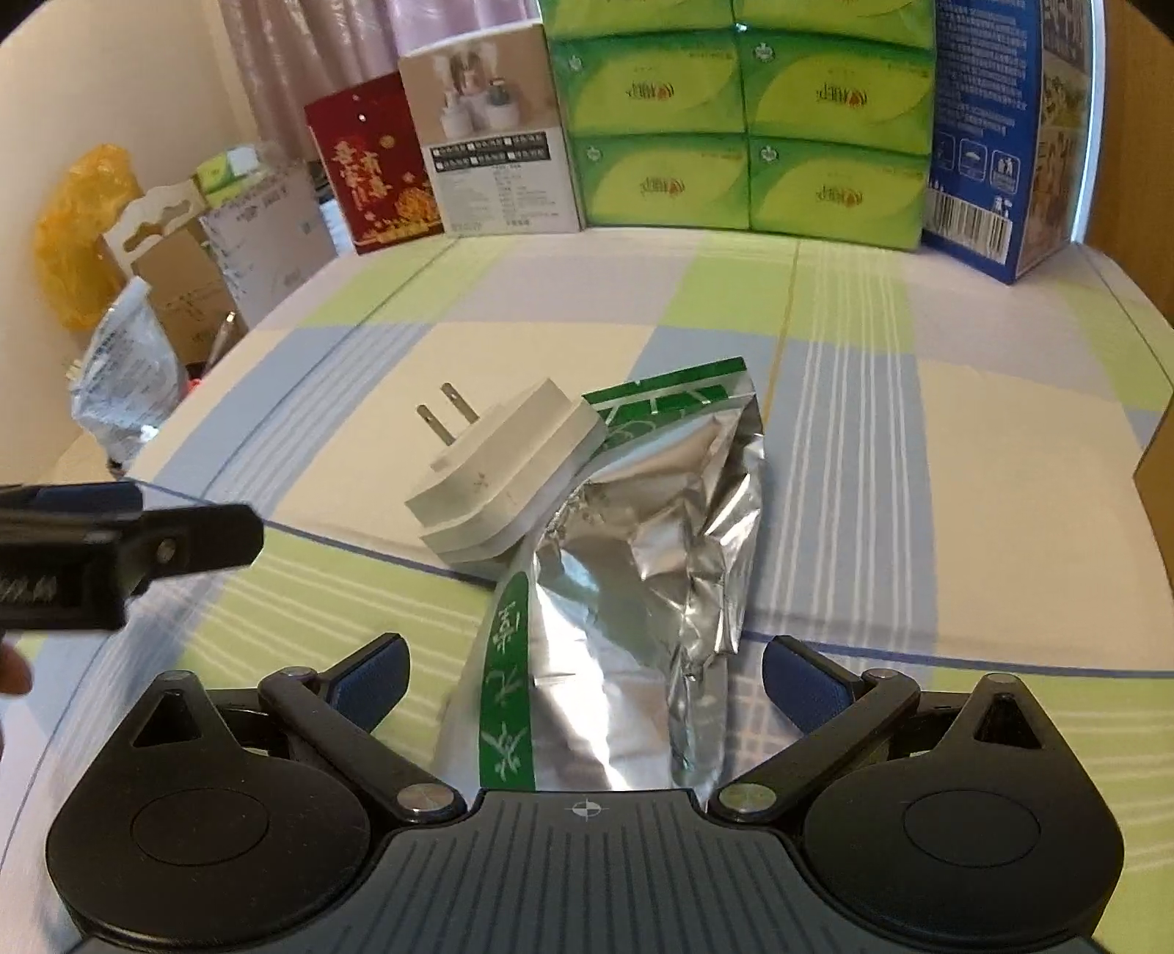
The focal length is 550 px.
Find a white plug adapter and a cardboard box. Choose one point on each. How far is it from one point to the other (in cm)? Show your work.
White plug adapter: at (503, 472), depth ≈ 16.2 cm
Cardboard box: at (483, 100), depth ≈ 33.2 cm
Offset in the image plane ≈ 30.5 cm
Depth offset = 33.2 - 16.2 = 17.0 cm
Straight-line distance = √(offset in the image plane² + depth offset²) = √(30.5² + 17.0²) = 34.9 cm
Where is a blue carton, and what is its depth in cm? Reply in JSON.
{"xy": [1000, 180], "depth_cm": 24.2}
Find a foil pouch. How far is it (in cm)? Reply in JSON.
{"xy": [593, 680], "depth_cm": 11.9}
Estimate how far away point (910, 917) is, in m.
0.03
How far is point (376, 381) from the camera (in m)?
0.31
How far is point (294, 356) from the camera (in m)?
0.35
